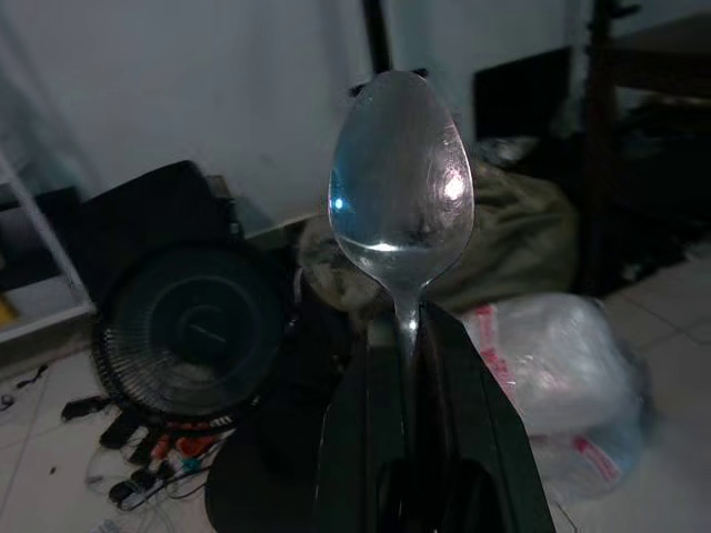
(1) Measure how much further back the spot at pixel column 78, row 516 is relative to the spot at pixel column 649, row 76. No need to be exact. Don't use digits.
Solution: eighteen centimetres
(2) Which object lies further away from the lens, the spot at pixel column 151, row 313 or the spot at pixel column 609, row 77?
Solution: the spot at pixel column 609, row 77
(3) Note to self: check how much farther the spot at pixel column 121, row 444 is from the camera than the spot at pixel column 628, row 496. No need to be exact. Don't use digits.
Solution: thirty centimetres
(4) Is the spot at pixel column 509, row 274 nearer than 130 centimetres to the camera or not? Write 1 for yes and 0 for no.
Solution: 1
